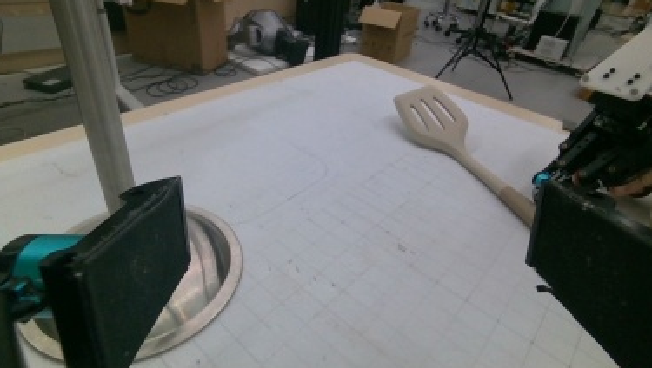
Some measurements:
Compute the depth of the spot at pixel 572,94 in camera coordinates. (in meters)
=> About 2.608 m
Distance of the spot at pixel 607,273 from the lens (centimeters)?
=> About 7.1 cm
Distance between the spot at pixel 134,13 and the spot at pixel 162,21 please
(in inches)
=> About 6.7 in
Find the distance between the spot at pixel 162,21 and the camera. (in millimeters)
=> About 2022 mm
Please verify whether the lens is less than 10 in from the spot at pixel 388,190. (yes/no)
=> No
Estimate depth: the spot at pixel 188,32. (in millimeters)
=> About 2022 mm
